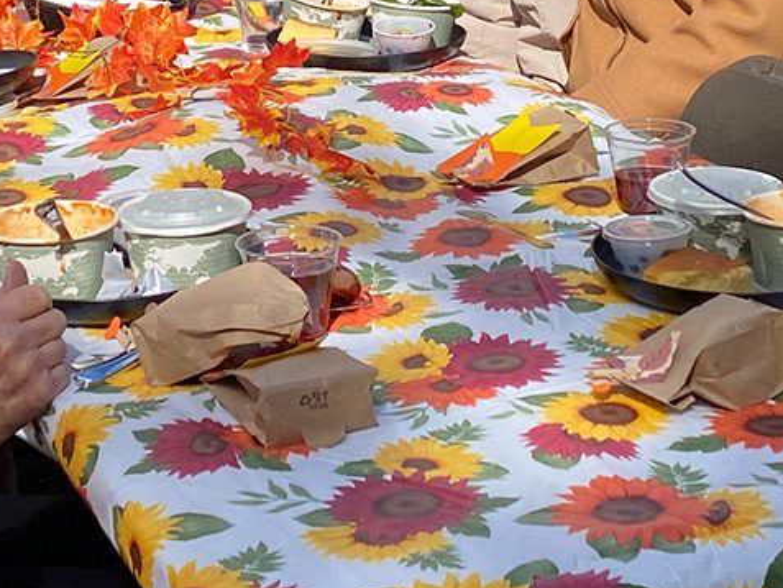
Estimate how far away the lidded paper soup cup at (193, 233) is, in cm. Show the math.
Endpoints: (118, 216), (250, 216)
Physical span ≈ 14.6 cm
Apparent span = 250 − 118 = 132 px
Focal length ≈ 1810 px
Distance = focal length × physical span ÷ apparent span = 1810 × 14.6 ÷ 132 = 200.2 cm
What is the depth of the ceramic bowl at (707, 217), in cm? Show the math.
Endpoints: (649, 187), (782, 187)
Physical span ≈ 15.2 cm
Apparent span = 782 − 649 = 133 px
Distance = focal length × physical span ÷ apparent span = 1810 × 15.2 ÷ 133 = 206.9 cm
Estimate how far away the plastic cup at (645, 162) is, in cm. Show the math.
Endpoints: (649, 118), (649, 212)
Physical span ≈ 11.5 cm
Apparent span = 212 − 118 = 94 px
Distance = focal length × physical span ÷ apparent span = 1810 × 11.5 ÷ 94 = 221.4 cm
